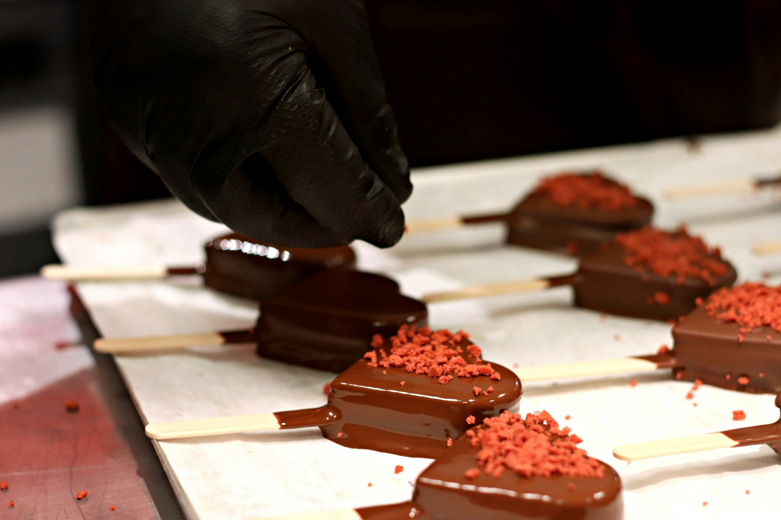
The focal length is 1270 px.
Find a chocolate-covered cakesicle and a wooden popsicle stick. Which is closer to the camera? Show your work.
Chocolate-covered cakesicle: at (393, 396), depth ≈ 42.6 cm
Wooden popsicle stick: at (586, 368), depth ≈ 47.0 cm
Depths: 42.6 < 47.0
Answer: chocolate-covered cakesicle
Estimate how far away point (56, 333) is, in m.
0.53
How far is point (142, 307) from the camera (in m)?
0.55
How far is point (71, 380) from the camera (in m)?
0.49
